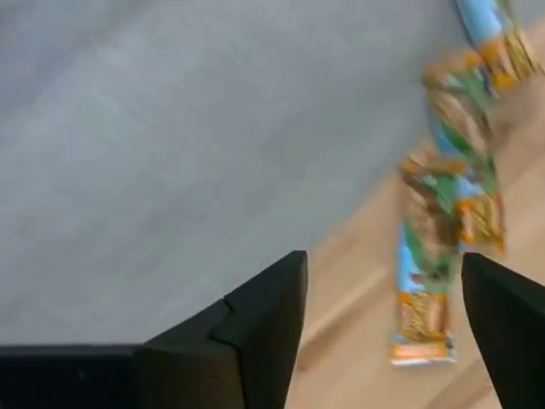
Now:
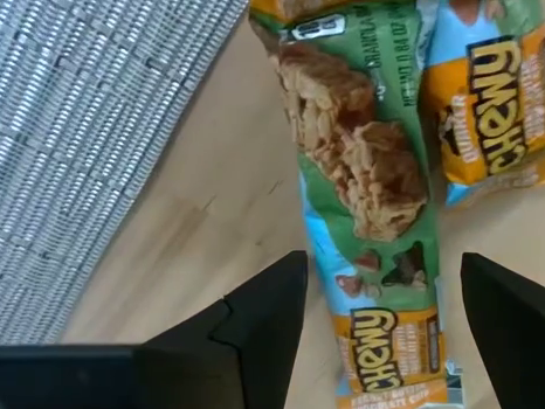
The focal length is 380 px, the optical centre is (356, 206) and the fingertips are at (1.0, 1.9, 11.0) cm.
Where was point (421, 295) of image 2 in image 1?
[442, 286]
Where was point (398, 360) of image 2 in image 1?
[428, 322]
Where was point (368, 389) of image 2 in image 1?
[413, 337]
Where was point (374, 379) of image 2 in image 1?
[417, 330]
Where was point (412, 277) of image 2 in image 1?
[440, 277]
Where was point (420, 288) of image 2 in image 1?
[443, 283]
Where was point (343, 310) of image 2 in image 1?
[406, 289]
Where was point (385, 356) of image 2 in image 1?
[423, 318]
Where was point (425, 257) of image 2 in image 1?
[447, 269]
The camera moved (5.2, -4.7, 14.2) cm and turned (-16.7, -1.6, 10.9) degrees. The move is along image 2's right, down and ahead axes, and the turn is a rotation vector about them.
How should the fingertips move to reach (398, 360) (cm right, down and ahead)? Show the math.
Match in image 1: (428, 322)
Lens distortion: small
Without the rotation = (428, 322) rotated by (16.7, 1.6, -10.9) degrees = (446, 193)
Disparity in y = 193 - 360 = -167 px
Pixels from centre = 193 - 206 = -13 px
Depth = (focal length * move down - pixels from centre * move ahead) / disparity = (380 * (-4.7) - (-13) * 14.2) / (-167) = (-1786 - (-184.6)) / (-167) = -1601.4 / (-167) = 9.6 cm
Right of the camera = (x - centre x) * depth / focal length = (398 - 356) * 9.6 / 380 = 1.1 cm
Down from the camera = (y - centre y) * depth / focal length = (360 - 206) * 9.6 / 380 = 3.9 cm
From the fingertips = (right, down, depth) - fingertips = (1.1, 3.9, 9.6) - (1.0, 1.9, 11.0) = (0.1, 2.0, -1.4) cm
Between the fingers? maybe
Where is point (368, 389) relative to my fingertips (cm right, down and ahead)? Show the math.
Match in image 1: (413, 337)
Lens distortion: small
Without the rotation = (413, 337) rotated by (16.7, 1.6, -10.9) degrees = (433, 209)
Disparity in y = 209 - 389 = -180 px
Pixels from centre = 209 - 206 = 3 px
Depth = (focal length * move down - pixels from centre * move ahead) / disparity = (380 * (-4.7) - 3 * 14.2) / (-180) = (-1786 - 42.6) / (-180) = -1828.6 / (-180) = 10.2 cm
Right of the camera = (x - centre x) * depth / focal length = (368 - 356) * 10.2 / 380 = 0.3 cm
Down from the camera = (y - centre y) * depth / focal length = (389 - 206) * 10.2 / 380 = 4.9 cm
From the fingertips = (right, down, depth) - fingertips = (0.3, 4.9, 10.2) - (1.0, 1.9, 11.0) = (-0.7, 3.0, -0.8) cm
Between the fingers? no
